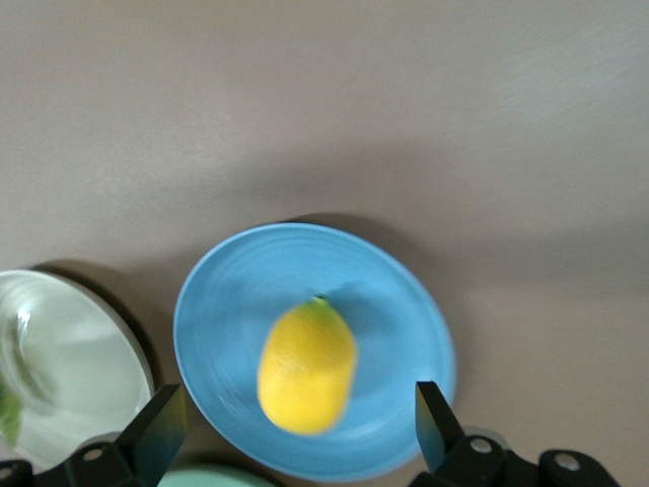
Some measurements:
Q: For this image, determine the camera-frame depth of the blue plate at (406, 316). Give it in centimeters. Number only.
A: 26.1
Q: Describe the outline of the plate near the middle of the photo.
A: Round
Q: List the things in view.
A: In view are a lemon, a blue plate, a white dish with something green in it, part of a pale green item, and two black gripper fingers.
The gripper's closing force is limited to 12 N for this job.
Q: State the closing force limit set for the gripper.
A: The closing force limit is 12 N.
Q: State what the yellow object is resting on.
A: The yellow object is resting on a blue plate.
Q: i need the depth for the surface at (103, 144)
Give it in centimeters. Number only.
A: 29.6
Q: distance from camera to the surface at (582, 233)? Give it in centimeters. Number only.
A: 23.3
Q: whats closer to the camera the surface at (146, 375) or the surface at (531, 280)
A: surface at (531, 280)
